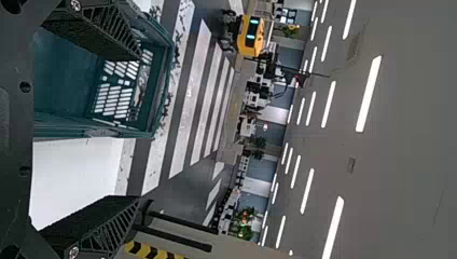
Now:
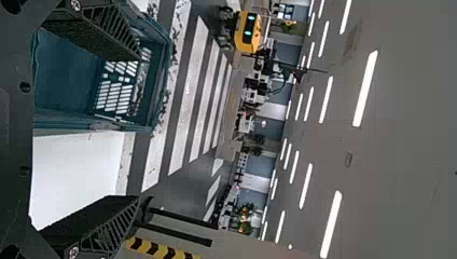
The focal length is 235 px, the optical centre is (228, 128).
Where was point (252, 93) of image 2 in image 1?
[254, 96]
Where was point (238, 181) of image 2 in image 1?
[239, 185]
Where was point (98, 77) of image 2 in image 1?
[97, 79]
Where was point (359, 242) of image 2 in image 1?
[361, 249]
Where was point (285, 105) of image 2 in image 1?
[286, 109]
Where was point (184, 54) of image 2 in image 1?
[187, 57]
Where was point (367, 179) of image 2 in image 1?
[369, 185]
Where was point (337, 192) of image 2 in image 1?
[339, 198]
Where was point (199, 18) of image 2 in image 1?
[203, 21]
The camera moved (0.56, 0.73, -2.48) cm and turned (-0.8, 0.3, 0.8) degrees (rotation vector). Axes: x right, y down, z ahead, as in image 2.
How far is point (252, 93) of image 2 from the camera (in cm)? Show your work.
Match in image 1: (254, 96)
Lens distortion: small
Corrected for the turn = (254, 96) rotated by (0.8, -0.3, -0.8) degrees = (252, 92)
Disparity in y = 92 - 93 = -1 px, too small to triangulate
Depth by eye ≈ 944.3 cm
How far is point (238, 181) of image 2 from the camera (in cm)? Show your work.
Match in image 1: (239, 185)
Lens distortion: small
Corrected for the turn = (239, 185) rotated by (0.8, -0.3, -0.8) degrees = (239, 181)
Disparity in x = 239 - 238 = 1 px, too small to triangulate
Depth by eye ≈ 1549.2 cm
